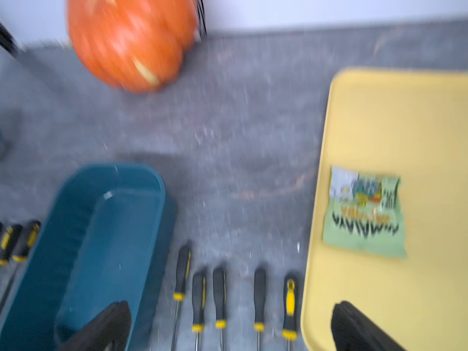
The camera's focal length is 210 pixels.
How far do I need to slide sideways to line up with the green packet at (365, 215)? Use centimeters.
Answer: Estimate: 16.6 centimeters to the right.
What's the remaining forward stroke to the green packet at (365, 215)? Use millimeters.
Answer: Around 165 millimeters forward.
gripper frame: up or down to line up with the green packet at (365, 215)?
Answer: Move the gripper down.
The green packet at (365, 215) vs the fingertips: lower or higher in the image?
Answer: In the image, the green packet at (365, 215) appears higher than the fingertips.
